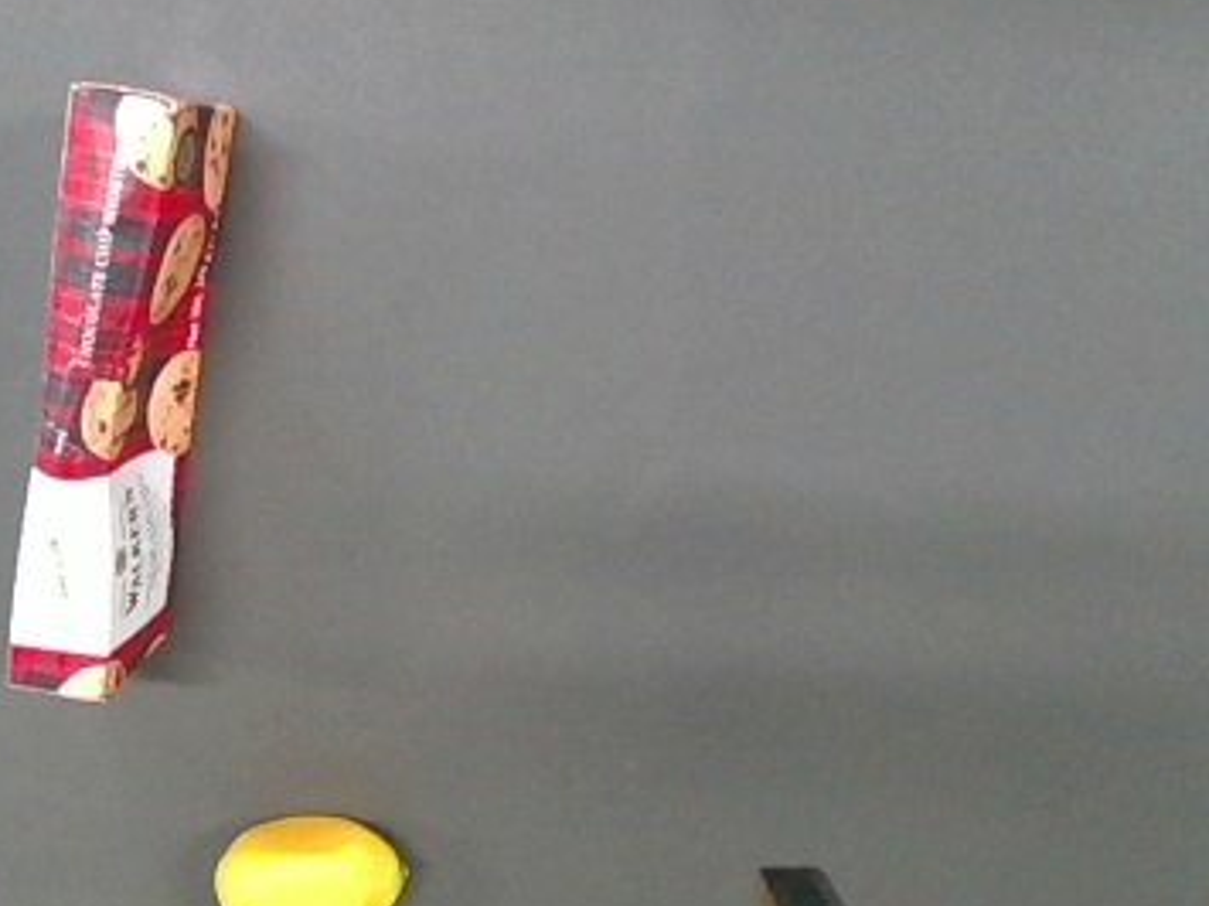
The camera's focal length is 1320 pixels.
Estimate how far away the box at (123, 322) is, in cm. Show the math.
Actual size ≈ 22.9 cm
Endpoints: (74, 696), (154, 92)
Size in pixels = sqrt((154 - 74)^2 + (696 - 92)^2) = 609 px
Distance from the camera = focal length * actual size / size in pixels = 1320 * 22.9 / 609 = 49.6 cm
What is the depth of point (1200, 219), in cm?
55.7
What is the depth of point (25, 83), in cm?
53.5
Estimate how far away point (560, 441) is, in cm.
57.2
